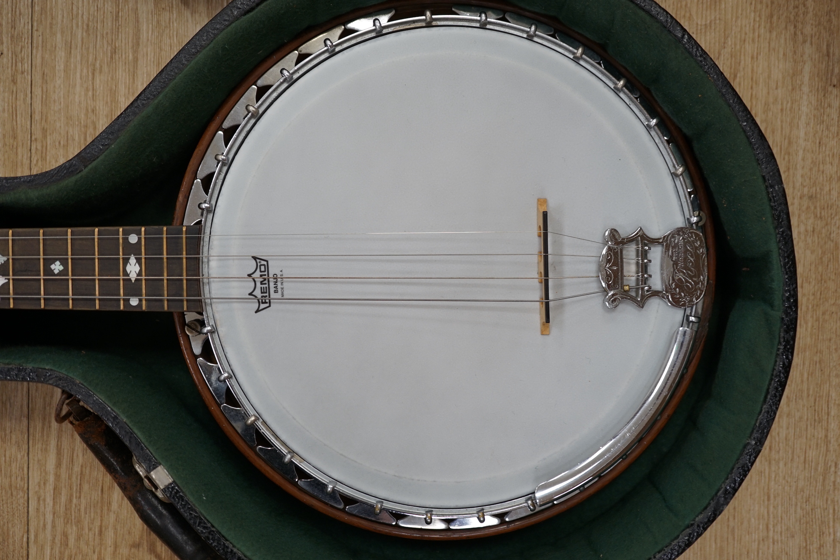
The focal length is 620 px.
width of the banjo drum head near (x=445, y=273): 280 millimetres
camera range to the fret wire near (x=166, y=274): 353 millimetres
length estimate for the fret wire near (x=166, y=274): 48 millimetres
